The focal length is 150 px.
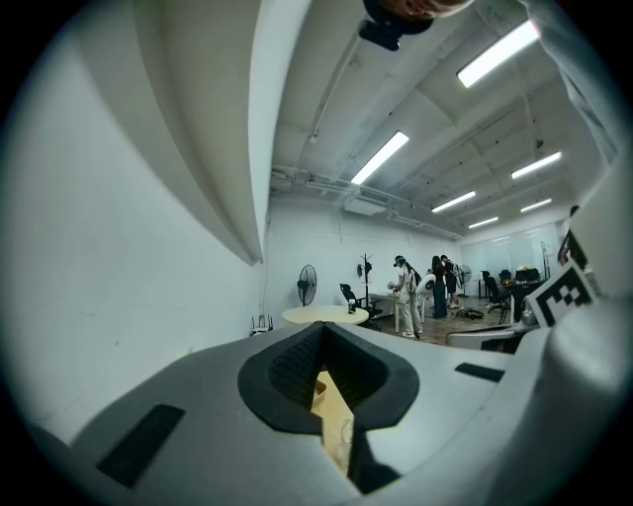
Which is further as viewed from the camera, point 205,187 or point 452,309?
point 452,309

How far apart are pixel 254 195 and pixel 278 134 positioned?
177.5 centimetres

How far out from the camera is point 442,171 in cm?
256.7

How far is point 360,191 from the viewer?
3.013 meters

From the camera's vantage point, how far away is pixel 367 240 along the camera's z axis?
3909mm

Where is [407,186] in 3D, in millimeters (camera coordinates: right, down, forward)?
(2343, -1699, 3336)

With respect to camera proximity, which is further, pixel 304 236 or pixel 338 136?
pixel 304 236

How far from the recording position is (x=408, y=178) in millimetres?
2934

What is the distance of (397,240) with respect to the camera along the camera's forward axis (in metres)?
4.291

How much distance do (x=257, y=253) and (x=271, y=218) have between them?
5.053ft

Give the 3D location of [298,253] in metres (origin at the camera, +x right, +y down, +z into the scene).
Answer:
(-0.415, 0.037, 3.221)

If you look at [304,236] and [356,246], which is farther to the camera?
[356,246]

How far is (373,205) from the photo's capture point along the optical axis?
332.2 centimetres

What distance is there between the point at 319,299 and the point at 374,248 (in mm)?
2038

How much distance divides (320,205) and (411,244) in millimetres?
3317

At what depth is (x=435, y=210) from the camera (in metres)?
3.628

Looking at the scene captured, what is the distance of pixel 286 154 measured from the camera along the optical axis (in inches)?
82.83
